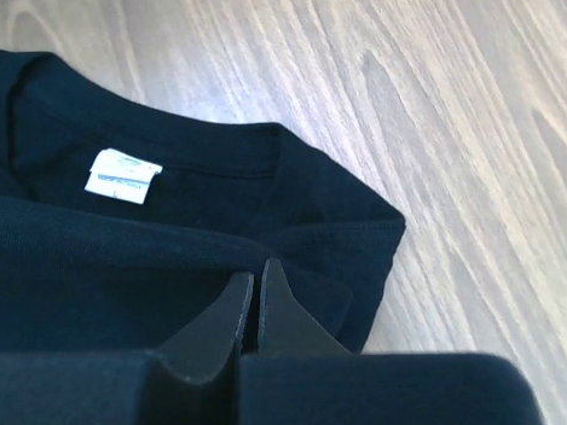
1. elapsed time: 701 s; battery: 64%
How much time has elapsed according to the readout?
The elapsed time is 701 s.
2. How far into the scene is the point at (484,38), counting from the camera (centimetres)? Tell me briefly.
Depth: 25.5 cm.
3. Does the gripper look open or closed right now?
The gripper looks closed, with its fingertips together.
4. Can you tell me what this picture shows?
A dark garment with a white label at its neck lies folded on a wood-grain surface, with a dark gripper in front of it.
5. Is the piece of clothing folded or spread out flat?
It is folded.
